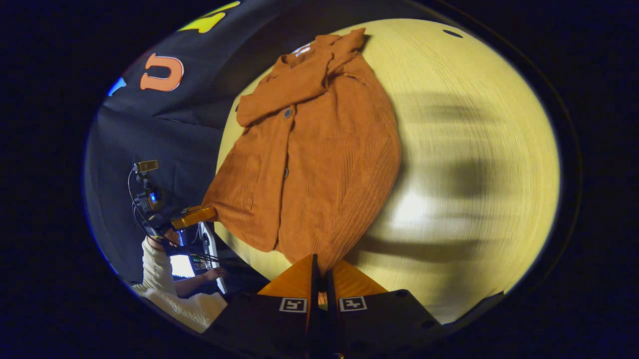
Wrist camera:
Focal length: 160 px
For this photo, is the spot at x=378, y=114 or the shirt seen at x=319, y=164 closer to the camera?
spot at x=378, y=114
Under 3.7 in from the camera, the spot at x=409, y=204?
No
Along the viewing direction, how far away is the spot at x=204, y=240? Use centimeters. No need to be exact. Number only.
74
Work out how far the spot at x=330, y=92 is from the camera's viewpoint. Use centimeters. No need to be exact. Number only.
22
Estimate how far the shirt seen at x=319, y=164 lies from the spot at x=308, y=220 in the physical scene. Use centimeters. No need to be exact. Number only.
9
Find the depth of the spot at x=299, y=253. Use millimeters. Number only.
223
